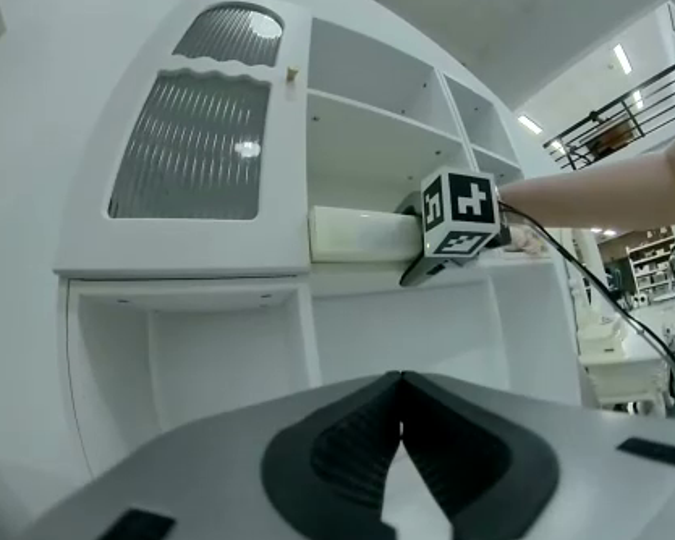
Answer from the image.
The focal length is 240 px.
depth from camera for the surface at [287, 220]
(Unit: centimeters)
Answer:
29.7
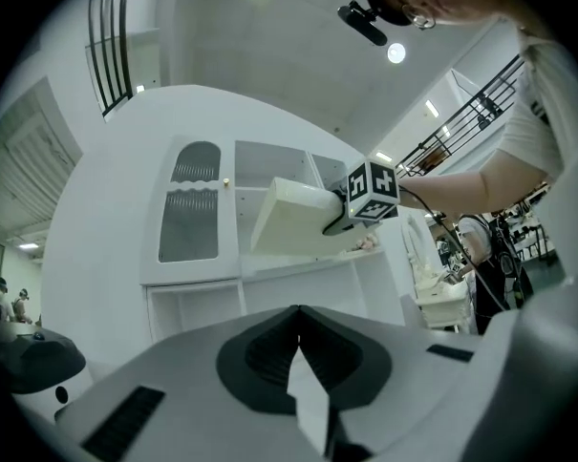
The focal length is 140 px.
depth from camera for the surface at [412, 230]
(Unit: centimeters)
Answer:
135.1
